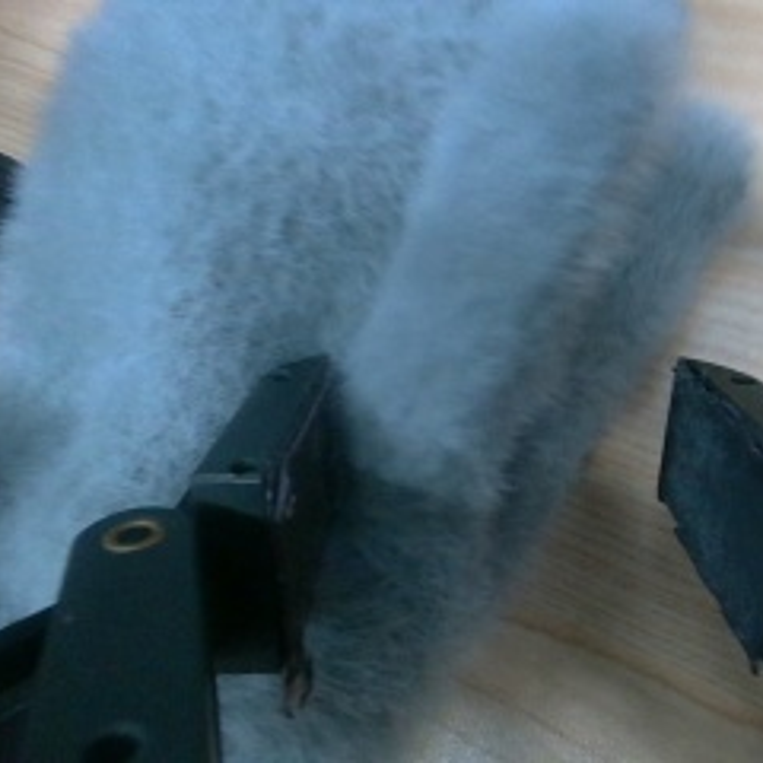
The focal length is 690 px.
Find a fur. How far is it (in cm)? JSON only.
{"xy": [408, 185], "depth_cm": 9.1}
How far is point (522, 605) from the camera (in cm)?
12.6
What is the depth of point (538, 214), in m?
0.084
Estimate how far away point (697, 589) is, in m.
0.119
